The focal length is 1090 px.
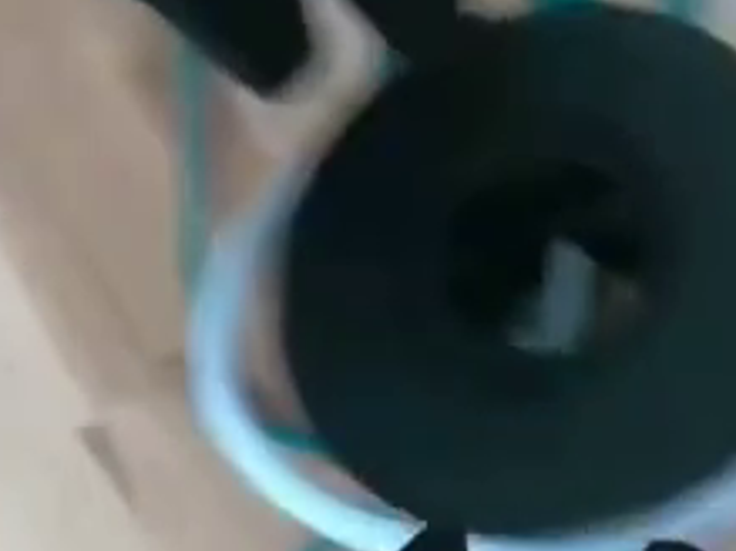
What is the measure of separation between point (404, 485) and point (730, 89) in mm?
61

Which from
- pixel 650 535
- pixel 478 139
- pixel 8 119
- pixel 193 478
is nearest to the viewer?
pixel 650 535

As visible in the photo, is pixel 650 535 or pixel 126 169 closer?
pixel 650 535

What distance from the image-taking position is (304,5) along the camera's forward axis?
0.146 m

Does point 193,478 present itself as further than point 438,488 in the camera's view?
Yes

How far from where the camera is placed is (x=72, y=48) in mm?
207

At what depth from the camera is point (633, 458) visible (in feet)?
0.392

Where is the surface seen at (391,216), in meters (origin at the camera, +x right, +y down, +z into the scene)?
(0.003, -0.007, 0.141)

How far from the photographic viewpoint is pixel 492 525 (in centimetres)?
12.3

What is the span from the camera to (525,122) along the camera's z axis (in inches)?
5.40

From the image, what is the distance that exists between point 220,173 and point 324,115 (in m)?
0.021

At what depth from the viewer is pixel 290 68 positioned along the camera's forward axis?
0.478 ft

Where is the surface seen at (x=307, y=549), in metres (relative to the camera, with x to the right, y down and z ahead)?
(-0.010, 0.045, 0.177)

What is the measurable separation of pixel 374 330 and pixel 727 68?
53mm

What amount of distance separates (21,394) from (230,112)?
63mm

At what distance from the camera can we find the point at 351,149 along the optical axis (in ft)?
0.477

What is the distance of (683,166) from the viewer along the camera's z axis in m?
0.128

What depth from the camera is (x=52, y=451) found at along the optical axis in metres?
0.197

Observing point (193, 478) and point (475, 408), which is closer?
point (475, 408)

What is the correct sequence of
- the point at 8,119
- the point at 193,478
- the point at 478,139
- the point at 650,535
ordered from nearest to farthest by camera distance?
the point at 650,535 → the point at 478,139 → the point at 193,478 → the point at 8,119

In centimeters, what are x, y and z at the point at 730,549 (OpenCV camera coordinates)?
(5.4, 4.0, 15.4)

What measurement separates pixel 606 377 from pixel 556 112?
0.112ft

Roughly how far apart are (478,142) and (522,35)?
1.5cm
